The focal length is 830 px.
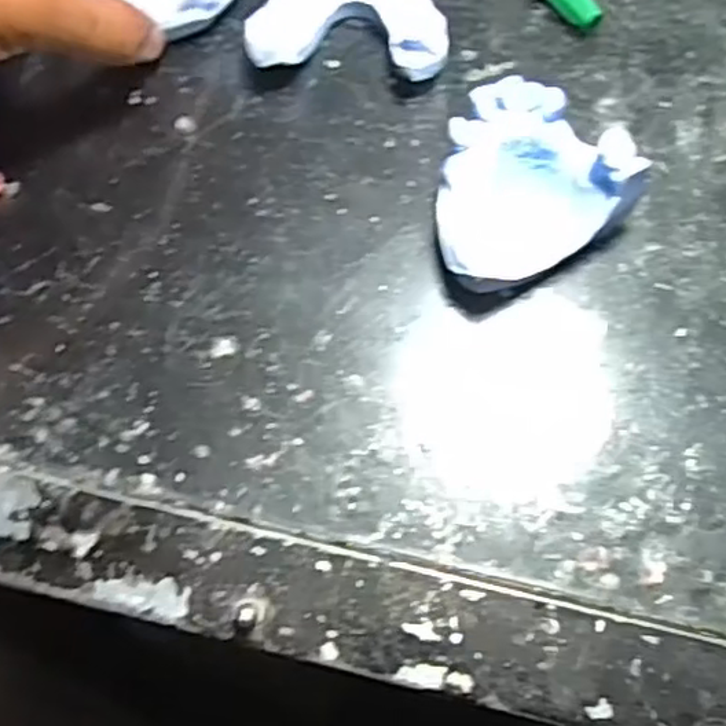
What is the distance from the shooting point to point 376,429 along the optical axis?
25.3 centimetres

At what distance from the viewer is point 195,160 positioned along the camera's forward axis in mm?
292

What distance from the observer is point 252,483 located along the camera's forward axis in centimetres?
25.0

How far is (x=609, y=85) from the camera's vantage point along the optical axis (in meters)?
0.29

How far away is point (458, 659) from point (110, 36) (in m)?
0.21

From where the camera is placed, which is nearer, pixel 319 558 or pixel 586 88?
pixel 319 558

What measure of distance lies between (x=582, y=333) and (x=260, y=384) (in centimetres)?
10.3

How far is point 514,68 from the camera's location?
30.2 cm

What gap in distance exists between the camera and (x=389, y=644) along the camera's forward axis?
0.23 m

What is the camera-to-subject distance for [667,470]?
0.24 meters

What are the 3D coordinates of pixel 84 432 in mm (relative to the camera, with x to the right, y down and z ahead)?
(-85, 22, 260)

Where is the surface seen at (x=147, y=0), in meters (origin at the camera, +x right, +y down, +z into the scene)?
(-0.077, -0.130, 0.311)

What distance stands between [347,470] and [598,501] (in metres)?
0.07

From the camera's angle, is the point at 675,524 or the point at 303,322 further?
the point at 303,322

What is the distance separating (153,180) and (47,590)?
0.451 feet

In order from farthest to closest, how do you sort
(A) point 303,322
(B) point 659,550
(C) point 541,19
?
(C) point 541,19 > (A) point 303,322 > (B) point 659,550

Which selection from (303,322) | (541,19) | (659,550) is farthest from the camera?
(541,19)

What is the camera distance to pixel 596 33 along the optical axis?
0.993ft

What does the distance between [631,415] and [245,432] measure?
11.8 cm

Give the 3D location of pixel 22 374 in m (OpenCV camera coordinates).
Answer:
(-0.106, 0.004, 0.267)

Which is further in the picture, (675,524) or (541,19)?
(541,19)

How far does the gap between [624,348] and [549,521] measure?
0.199ft

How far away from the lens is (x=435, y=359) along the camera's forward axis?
0.26m
